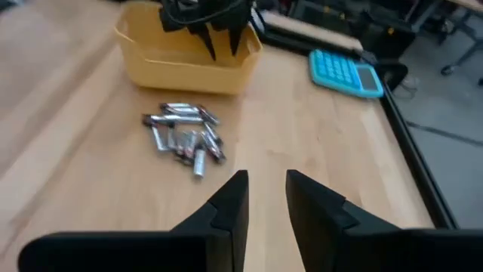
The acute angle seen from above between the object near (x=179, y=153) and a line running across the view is 89°.
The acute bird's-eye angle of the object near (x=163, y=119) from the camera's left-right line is 16°.
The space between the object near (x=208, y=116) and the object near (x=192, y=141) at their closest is 3 centimetres.
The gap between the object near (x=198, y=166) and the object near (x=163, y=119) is 4 centimetres.
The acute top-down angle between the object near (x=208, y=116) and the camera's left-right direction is 30°.
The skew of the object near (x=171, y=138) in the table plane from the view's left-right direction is 79°.
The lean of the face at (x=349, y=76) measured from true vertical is 89°.
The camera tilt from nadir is 43°.
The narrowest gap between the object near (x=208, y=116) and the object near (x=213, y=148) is 2 centimetres.
